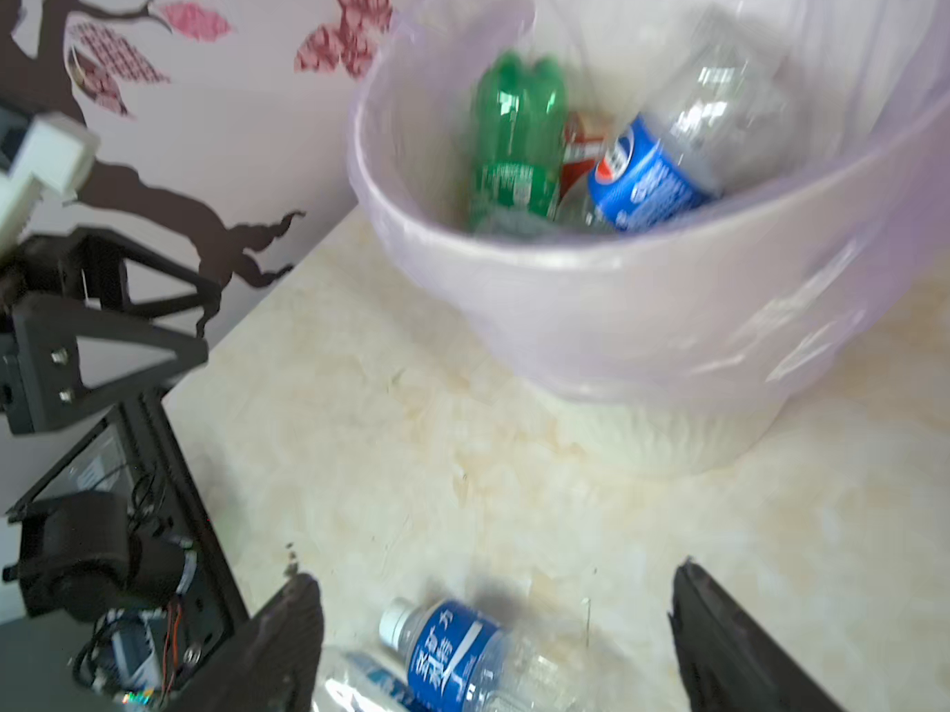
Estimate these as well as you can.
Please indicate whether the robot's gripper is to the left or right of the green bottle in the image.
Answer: Left.
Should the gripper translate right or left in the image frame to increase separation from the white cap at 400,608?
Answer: Right.
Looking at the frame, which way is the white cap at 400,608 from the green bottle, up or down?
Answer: Down.
